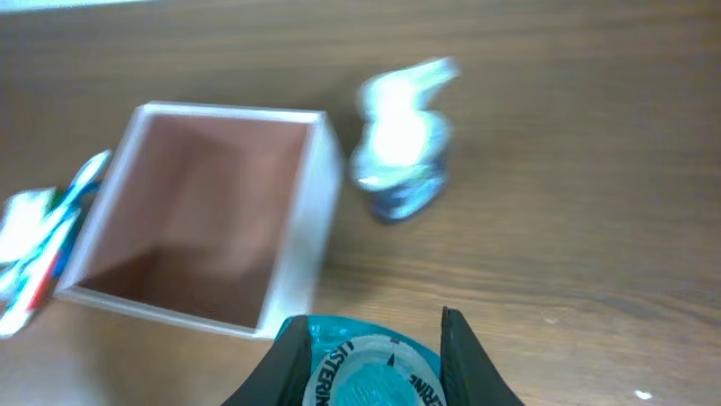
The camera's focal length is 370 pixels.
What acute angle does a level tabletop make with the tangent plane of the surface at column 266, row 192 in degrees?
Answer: 1°
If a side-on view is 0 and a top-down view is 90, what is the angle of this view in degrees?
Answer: 66°
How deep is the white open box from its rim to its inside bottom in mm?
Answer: 90 mm
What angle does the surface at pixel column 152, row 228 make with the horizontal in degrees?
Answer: 86°
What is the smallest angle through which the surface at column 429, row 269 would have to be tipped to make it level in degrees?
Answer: 0°
